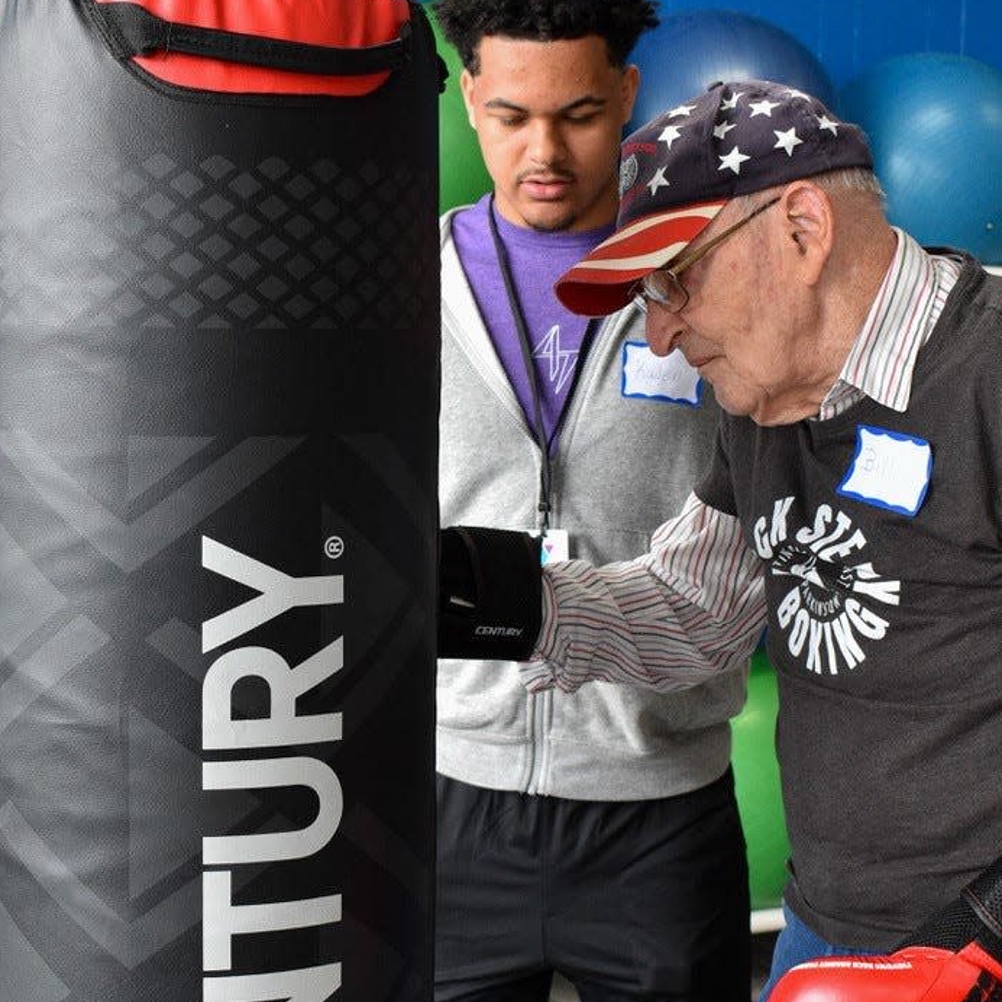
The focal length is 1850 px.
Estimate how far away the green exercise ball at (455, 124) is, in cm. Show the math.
Edges: (433, 1), (448, 211)
Actual span ≈ 39.5 cm
Apparent span = √((448 − 433)² + (211 − 1)²) = 211 px
Distance from the camera = focal length × actual span / apparent span = 1850 × 39.5 / 211 = 346.3 cm
